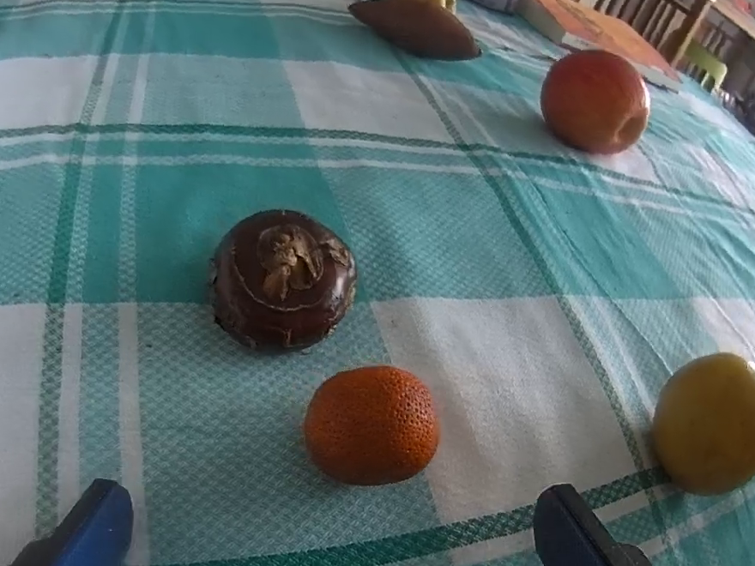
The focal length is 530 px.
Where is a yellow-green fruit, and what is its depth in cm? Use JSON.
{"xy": [715, 428], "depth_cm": 13.2}
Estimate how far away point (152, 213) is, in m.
0.170
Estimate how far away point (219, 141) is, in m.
0.203
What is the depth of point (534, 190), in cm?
23.6
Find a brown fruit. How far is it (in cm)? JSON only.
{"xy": [414, 25], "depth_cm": 29.3}
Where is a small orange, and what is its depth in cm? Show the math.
Pixel: (371, 428)
Endpoints: (303, 433), (436, 418)
Size in the image = sqrt((436 - 303)^2 + (433 - 418)^2) = 134 px
Real size: about 3.1 cm
Distance from the camera = focal length * real size / size in the image = 530 * 3.1 / 134 = 12.3 cm
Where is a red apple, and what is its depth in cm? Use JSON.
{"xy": [595, 102], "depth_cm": 24.8}
